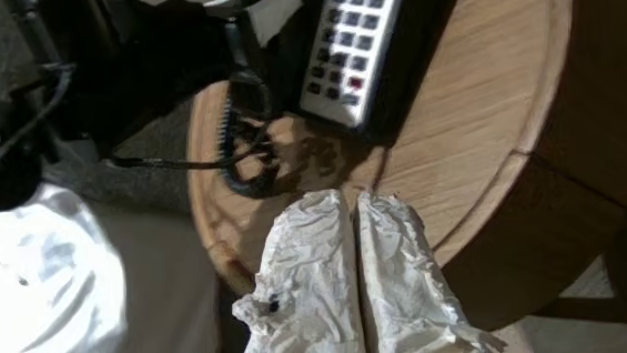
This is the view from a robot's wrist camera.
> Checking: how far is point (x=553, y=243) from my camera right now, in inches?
20.0 inches
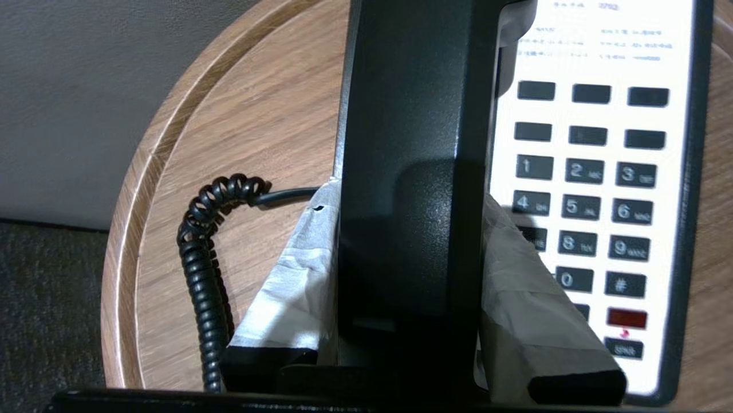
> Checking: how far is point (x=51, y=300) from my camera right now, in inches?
18.9 inches
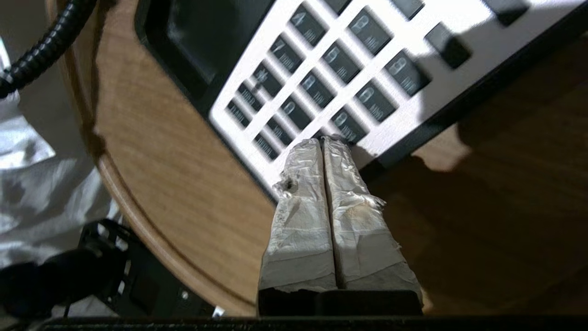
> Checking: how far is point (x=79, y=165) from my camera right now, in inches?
23.5 inches
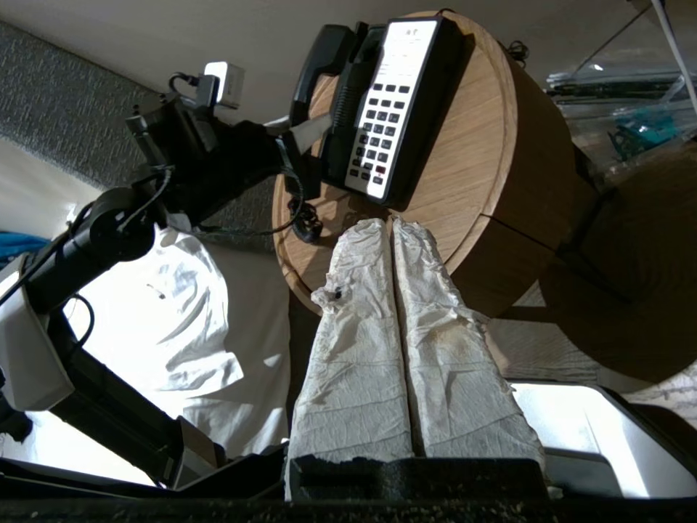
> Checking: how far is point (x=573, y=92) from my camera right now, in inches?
33.3 inches
